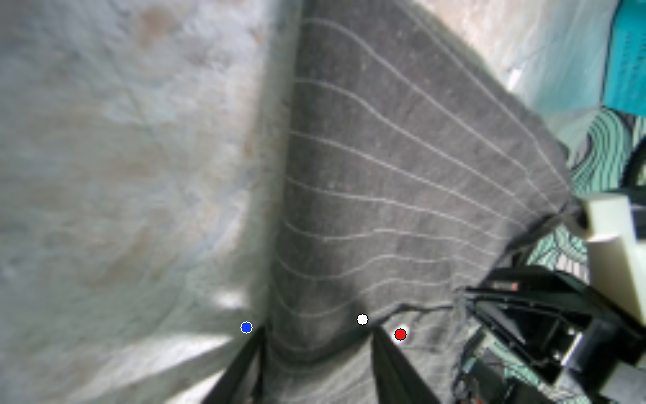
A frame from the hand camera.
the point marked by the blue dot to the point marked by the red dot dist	0.084 m.
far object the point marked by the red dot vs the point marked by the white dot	The point marked by the red dot.
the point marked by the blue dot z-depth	0.087 m.
